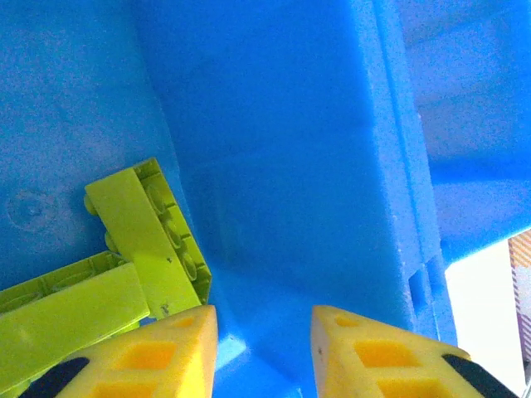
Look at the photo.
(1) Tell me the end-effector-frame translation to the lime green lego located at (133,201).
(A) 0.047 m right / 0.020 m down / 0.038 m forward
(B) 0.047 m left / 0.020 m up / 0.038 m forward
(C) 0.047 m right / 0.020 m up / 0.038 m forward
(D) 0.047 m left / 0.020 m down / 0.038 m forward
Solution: B
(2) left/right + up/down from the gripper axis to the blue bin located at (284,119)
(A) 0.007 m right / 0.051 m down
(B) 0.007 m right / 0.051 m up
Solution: B
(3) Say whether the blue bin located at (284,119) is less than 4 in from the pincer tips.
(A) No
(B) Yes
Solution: B
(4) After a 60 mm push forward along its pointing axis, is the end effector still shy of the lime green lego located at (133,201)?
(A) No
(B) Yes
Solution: A
